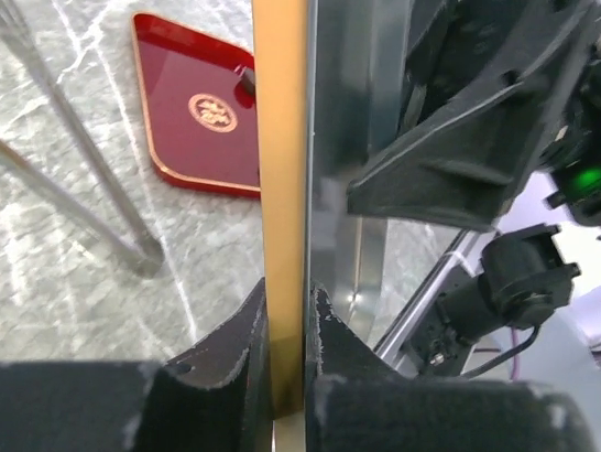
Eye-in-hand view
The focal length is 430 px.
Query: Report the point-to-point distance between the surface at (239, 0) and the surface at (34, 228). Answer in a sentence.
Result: It's about 52.3 centimetres.
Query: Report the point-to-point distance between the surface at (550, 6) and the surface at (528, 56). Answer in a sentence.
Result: It's about 2.5 centimetres.
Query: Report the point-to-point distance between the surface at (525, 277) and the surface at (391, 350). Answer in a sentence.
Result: It's about 14.7 centimetres.
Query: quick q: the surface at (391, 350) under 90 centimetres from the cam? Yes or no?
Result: Yes
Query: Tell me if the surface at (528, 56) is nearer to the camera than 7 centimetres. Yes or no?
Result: No
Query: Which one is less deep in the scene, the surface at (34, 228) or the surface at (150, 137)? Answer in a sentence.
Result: The surface at (34, 228) is in front.
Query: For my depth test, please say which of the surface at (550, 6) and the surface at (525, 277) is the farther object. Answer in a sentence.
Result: I'd go with the surface at (525, 277).
